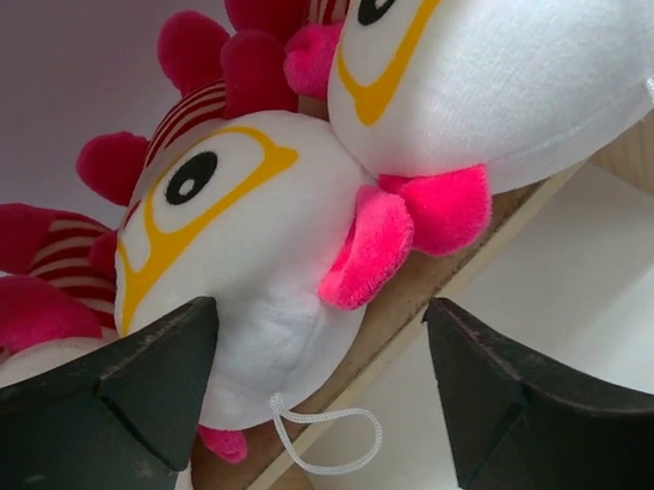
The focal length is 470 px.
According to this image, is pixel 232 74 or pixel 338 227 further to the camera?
pixel 232 74

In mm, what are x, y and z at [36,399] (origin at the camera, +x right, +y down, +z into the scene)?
(-44, 23, 71)

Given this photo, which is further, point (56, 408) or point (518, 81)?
point (518, 81)

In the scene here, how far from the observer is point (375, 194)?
13.6cm

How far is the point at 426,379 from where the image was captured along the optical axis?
38.7 cm

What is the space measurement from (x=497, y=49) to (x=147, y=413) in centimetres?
11.3

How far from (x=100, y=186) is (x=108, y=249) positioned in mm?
61

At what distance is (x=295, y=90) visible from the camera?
0.18 metres

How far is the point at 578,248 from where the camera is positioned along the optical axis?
35.6cm

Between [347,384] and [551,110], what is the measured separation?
12.4cm

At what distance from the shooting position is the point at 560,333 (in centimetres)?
34.1

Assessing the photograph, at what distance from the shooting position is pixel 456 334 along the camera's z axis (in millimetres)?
112

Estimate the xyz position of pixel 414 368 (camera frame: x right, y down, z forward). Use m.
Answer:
(0.075, 0.107, 0.396)

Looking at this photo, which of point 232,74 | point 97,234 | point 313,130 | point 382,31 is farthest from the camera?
point 97,234

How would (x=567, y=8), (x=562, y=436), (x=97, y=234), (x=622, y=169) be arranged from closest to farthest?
(x=562, y=436), (x=567, y=8), (x=97, y=234), (x=622, y=169)

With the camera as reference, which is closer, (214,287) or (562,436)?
(562,436)

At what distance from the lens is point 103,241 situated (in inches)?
7.93

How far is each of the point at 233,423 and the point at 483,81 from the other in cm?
12.8

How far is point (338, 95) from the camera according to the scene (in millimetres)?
144

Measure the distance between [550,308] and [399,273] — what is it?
223 mm

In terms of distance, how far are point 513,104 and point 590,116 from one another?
22 millimetres

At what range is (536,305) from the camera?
359mm

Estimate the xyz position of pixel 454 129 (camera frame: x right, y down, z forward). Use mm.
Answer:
(33, -30, 120)
